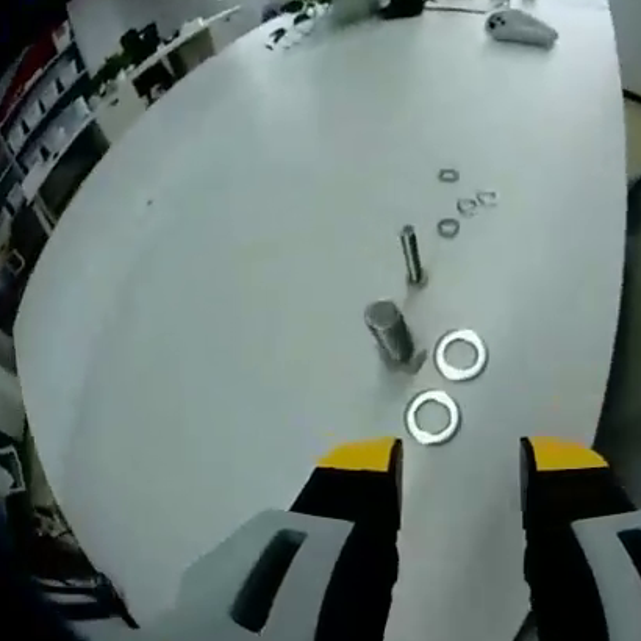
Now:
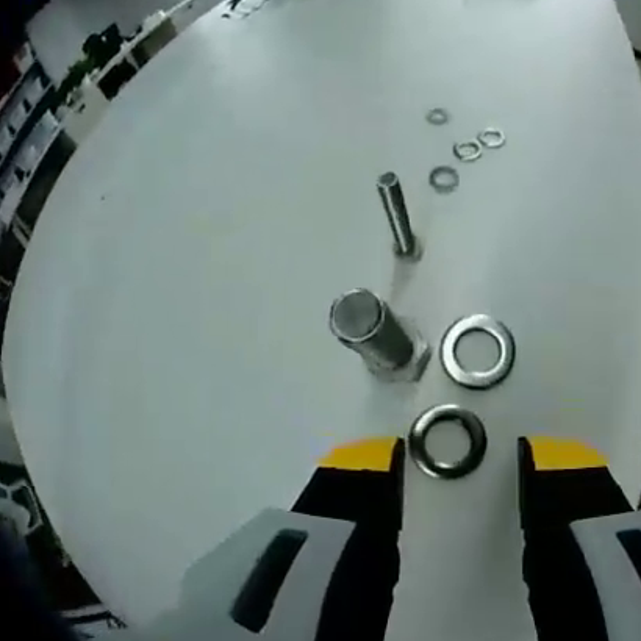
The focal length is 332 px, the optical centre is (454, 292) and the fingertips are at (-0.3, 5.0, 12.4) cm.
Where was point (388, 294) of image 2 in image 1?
[400, 310]
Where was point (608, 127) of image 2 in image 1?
[587, 191]
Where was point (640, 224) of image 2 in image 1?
[600, 273]
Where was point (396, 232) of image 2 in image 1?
[409, 266]
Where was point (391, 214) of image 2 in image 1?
[408, 255]
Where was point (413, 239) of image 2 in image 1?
[421, 272]
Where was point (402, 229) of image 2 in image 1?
[414, 264]
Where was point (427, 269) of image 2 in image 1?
[431, 295]
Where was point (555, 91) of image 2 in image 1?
[548, 157]
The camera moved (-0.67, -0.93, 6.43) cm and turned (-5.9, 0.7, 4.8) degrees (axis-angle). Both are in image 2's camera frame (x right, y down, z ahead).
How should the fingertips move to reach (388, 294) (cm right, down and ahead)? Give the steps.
In image 1: (400, 310)
Lens distortion: small
Corrected for the turn = (400, 310) rotated by (5.9, -0.7, -4.8) degrees = (396, 280)
Parallax in y = 280 - 294 = -14 px
Pixels from centre = 280 - 292 = -12 px
Depth = (focal length * move down - pixels from centre * move ahead) / parallax = (332 * (-0.93) - (-12) * 6.43) / (-14) = (-308.76 - (-77.16)) / (-14) = -231.6 / (-14) = 16.5 cm
Right of the camera = (x - centre x) * depth / focal length = (388 - 454) * 16.5 / 332 = -3.3 cm
Down from the camera = (y - centre y) * depth / focal length = (294 - 292) * 16.5 / 332 = 0.1 cm
Offset = (right, down, depth) - fingertips = (-3.3, 0.1, 16.5) - (-0.3, 5.0, 12.4) = (-3.0, -4.9, 4.1) cm
Between the fingers? no
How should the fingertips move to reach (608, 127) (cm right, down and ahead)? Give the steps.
In image 1: (587, 191)
Lens distortion: too large to triangulate
Depth by eye: about 22.4 cm
Right of the camera: about 12.5 cm
Down from the camera: about -13.3 cm
Offset = (right, down, depth) - fingertips = (12.5, -13.3, 22.4) - (-0.3, 5.0, 12.4) = (12.8, -18.3, 10.0) cm
Between the fingers? no
